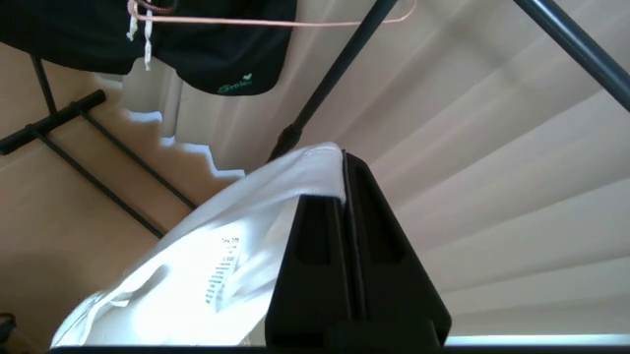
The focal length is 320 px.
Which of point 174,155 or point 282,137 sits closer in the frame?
point 282,137

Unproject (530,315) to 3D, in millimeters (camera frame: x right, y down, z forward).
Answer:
(707, 445, 1026)

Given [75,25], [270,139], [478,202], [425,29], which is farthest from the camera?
[270,139]

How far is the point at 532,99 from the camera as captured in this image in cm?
62.5

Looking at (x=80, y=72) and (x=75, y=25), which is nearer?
(x=75, y=25)

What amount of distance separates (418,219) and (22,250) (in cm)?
127.3

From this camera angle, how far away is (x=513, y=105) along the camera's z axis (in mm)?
651

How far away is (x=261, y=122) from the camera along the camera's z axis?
1.134m

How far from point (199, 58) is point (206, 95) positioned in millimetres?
487

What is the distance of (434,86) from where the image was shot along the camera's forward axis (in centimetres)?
71.5

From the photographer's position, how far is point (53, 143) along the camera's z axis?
1.178 metres

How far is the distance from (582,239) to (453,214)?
0.967 feet

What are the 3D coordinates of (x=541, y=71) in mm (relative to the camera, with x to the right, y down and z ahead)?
(426, -198, 586)

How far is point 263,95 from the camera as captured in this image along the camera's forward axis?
3.300ft

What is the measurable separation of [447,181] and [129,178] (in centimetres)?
114.6

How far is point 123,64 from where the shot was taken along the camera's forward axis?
25.69 inches

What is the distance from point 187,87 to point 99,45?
0.504 meters

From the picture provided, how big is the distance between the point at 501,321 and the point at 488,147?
74.7 cm

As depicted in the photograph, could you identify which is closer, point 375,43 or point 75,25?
point 75,25

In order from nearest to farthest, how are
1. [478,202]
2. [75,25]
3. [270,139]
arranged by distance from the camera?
1. [75,25]
2. [478,202]
3. [270,139]

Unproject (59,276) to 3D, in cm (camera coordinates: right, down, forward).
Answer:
(-81.8, 32.0, 102.8)

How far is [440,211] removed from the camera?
949 millimetres

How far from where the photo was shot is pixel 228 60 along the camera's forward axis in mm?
663
